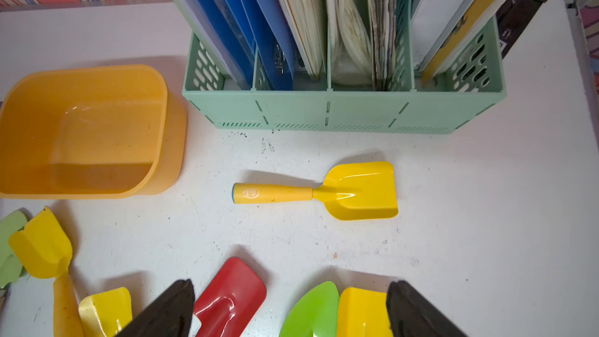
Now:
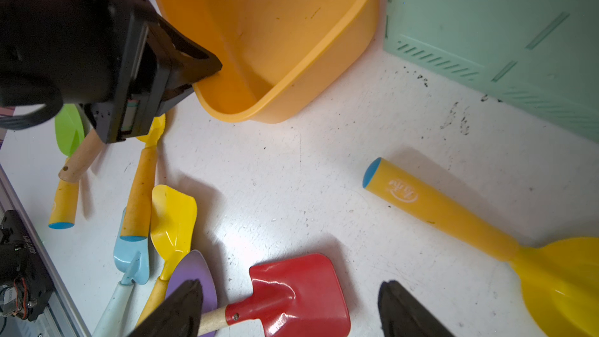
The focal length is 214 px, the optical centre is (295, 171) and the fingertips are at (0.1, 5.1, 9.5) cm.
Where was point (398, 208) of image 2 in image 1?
[262, 205]
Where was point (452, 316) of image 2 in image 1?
[311, 242]
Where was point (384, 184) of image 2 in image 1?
[241, 195]
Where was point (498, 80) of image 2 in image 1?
[268, 123]
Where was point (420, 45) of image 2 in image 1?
[230, 121]
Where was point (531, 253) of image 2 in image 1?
[319, 188]
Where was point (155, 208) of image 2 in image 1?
[86, 322]
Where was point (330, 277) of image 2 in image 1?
[245, 269]
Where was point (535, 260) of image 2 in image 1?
[322, 190]
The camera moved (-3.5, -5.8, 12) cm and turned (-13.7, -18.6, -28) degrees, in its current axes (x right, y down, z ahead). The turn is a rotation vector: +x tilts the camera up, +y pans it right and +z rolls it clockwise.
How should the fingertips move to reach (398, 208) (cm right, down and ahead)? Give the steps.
Match in image 1: (262, 205)
Lens distortion: small
Without the rotation = (262, 205) rotated by (13.7, 18.6, 28) degrees = (330, 153)
Parallax in x = 330 - 398 = -68 px
Pixels from centre = 330 - 295 = 35 px
Depth = (focal length * move right - pixels from centre * move ahead) / parallax = (214 * (-3.5) - 35 * 12) / (-68) = (-749 - 420) / (-68) = -1169 / (-68) = 17.2 cm
Right of the camera ~ 8.3 cm
Down from the camera ~ 2.8 cm
From the fingertips = (right, down, depth) - fingertips = (8.3, 2.8, 17.2) - (0.1, 5.1, 9.5) = (8.2, -2.3, 7.7) cm
Would closing now pinch that exact spot? no
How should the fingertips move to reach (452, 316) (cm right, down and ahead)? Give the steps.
Match in image 1: (311, 242)
Lens distortion: small
Without the rotation = (311, 242) rotated by (13.7, 18.6, 28) degrees = (355, 208)
Parallax in y = 208 - 316 = -108 px
Pixels from centre = 208 - 171 = 37 px
Depth = (focal length * move down - pixels from centre * move ahead) / parallax = (214 * (-5.8) - 37 * 12) / (-108) = (-1241.2 - 444) / (-108) = -1685.2 / (-108) = 15.6 cm
Right of the camera ~ 11.5 cm
Down from the camera ~ 9.8 cm
From the fingertips = (right, down, depth) - fingertips = (11.5, 9.8, 15.6) - (0.1, 5.1, 9.5) = (11.4, 4.7, 6.1) cm
Would closing now pinch that exact spot? no
